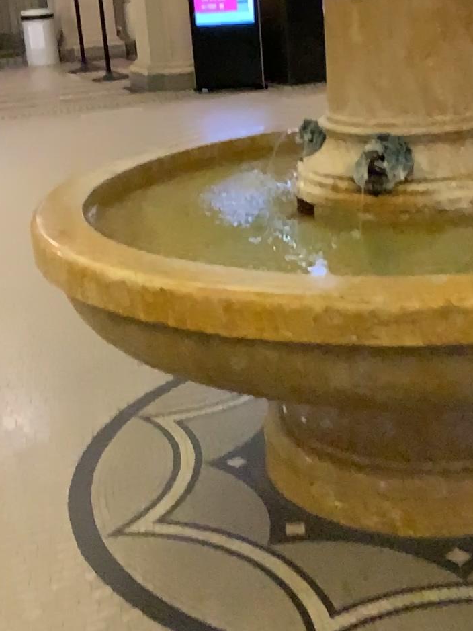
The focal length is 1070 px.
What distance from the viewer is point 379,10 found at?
240 centimetres

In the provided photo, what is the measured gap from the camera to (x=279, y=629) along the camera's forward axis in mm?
2287

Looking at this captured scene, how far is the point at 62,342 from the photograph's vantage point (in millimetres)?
4003

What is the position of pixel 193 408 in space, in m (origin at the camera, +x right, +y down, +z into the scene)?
(-0.13, 0.28, 3.23)

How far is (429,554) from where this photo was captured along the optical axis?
2506 mm

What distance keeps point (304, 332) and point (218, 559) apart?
2.85ft

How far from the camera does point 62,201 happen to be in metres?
2.68

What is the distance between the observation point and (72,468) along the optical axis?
109 inches

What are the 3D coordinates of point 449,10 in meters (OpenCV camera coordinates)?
(0.49, -0.70, 2.41)

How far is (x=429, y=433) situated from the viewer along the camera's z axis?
2.64 metres

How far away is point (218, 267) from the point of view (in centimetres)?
210

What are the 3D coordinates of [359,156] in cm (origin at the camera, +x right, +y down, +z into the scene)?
(30, -38, 255)

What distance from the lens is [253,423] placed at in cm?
318
